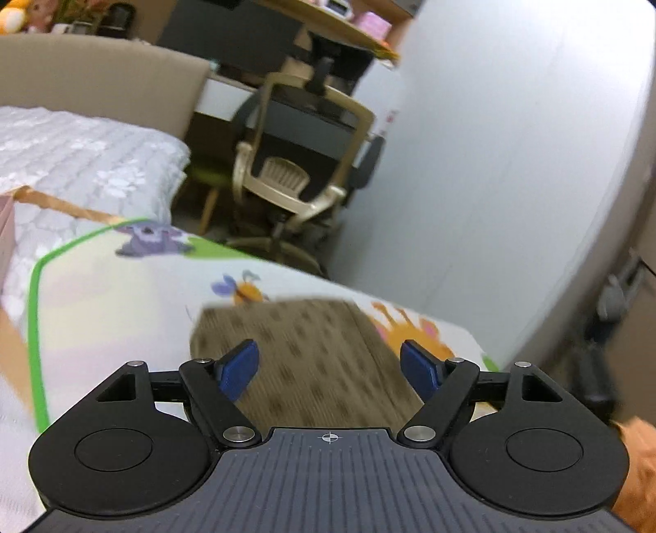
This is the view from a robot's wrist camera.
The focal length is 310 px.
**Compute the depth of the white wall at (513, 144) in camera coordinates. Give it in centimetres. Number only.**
84.5

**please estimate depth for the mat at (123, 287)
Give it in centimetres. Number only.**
26.0

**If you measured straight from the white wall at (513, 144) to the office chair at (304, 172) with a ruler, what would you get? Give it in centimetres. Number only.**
79.8

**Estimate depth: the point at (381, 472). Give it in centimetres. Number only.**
4.9

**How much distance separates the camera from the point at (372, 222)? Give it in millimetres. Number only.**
1480

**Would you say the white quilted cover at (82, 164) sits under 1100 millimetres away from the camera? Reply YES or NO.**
YES.

